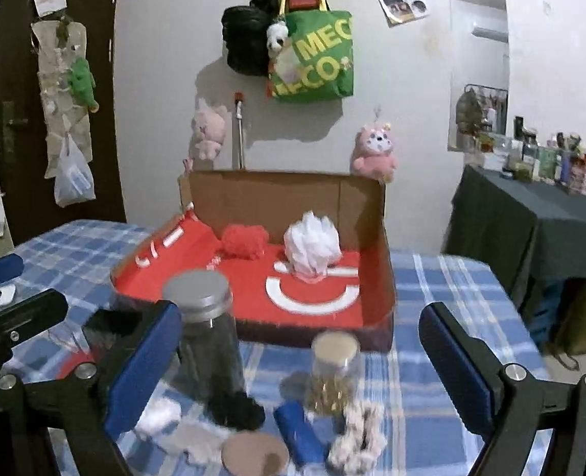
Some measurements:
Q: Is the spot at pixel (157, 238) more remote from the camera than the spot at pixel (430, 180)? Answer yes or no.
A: no
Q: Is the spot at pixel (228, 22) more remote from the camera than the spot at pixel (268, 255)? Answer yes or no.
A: yes
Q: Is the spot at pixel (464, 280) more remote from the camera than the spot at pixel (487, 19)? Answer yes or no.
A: no
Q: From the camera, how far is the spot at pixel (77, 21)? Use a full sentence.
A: As far as I can tell, the spot at pixel (77, 21) is 101.5 cm from the camera.
